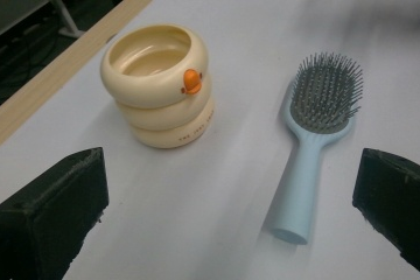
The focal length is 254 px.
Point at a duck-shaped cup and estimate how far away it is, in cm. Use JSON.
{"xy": [158, 83], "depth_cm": 20.9}
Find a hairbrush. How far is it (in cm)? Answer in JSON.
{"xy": [312, 141], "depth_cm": 24.9}
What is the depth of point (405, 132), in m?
0.267
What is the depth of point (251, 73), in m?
0.343
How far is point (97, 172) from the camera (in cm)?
7.9
